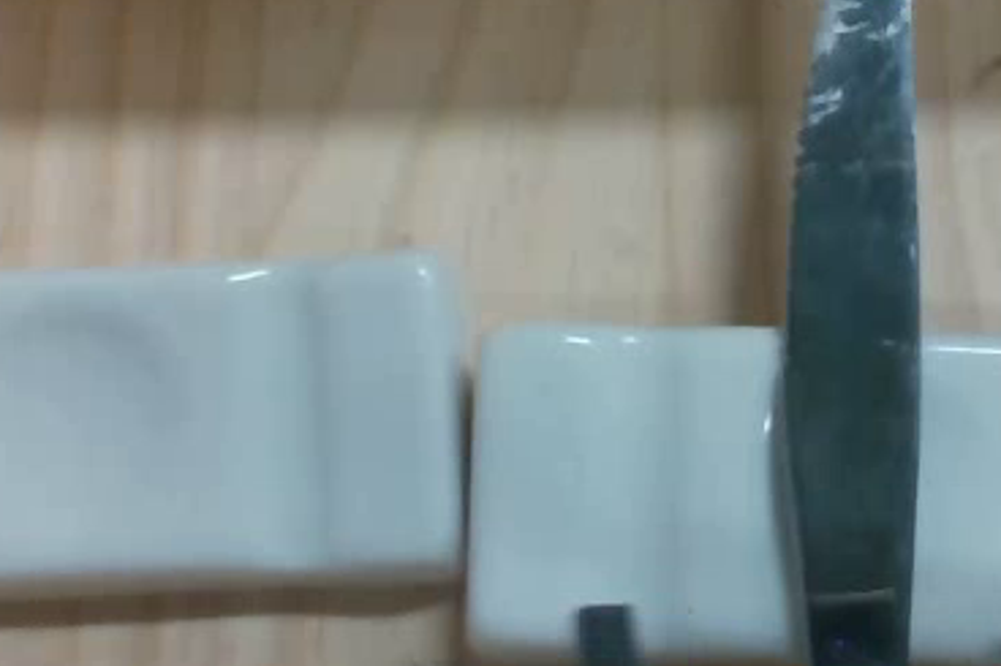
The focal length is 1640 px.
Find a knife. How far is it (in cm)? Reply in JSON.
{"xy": [850, 286], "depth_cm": 21.9}
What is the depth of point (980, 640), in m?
0.215
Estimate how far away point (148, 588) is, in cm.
22.9
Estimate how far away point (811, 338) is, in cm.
21.8
